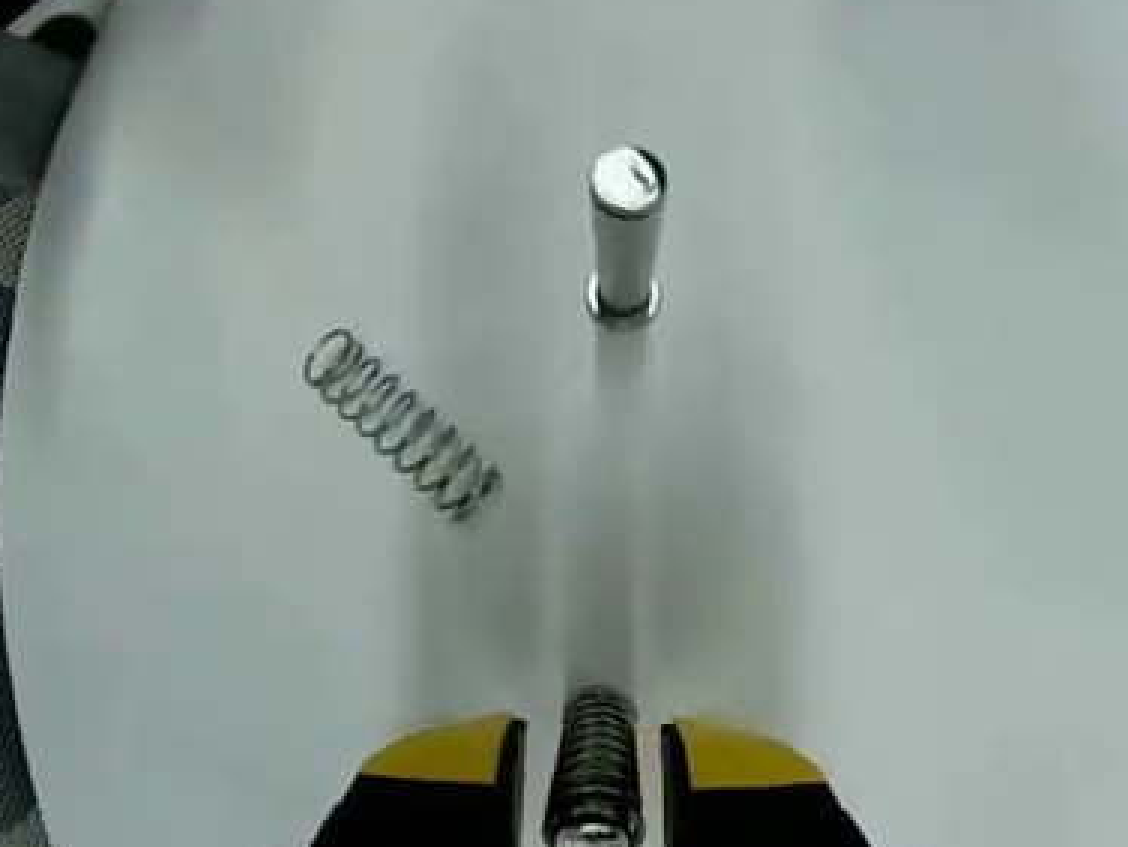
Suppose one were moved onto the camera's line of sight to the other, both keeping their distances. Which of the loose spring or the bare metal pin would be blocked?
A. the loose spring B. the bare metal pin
A.
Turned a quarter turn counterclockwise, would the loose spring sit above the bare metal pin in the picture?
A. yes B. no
B.
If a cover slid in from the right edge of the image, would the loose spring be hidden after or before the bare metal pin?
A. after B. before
A.
